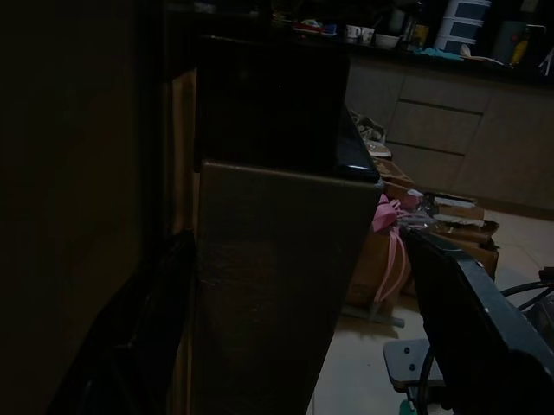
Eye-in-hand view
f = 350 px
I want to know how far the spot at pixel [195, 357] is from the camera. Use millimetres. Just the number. 113
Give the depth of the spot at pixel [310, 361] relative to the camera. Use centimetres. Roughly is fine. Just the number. 13
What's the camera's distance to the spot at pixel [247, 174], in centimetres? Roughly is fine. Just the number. 9
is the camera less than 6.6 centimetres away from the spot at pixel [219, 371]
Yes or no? No.
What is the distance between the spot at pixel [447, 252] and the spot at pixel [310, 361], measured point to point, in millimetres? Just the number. 66
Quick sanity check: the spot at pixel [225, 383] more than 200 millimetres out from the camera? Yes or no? No.
